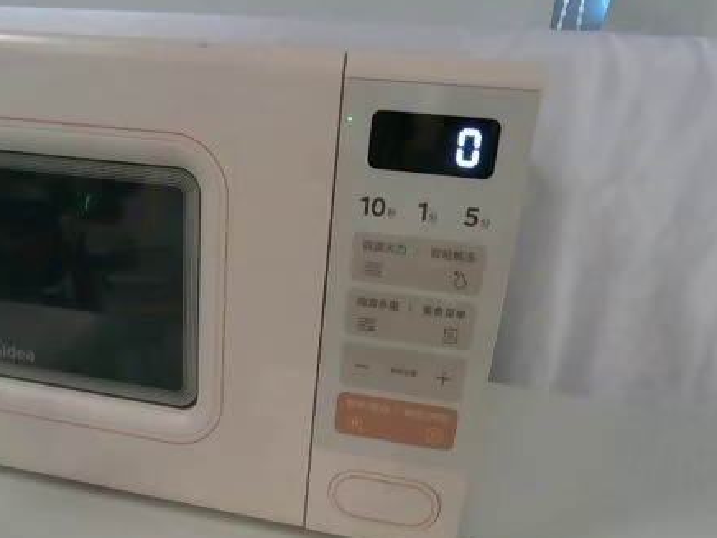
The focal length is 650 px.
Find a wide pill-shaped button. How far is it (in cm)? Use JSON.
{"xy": [385, 499], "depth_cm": 33.7}
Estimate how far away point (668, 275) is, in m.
0.603
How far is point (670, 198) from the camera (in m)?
0.580
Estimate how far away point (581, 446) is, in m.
0.492
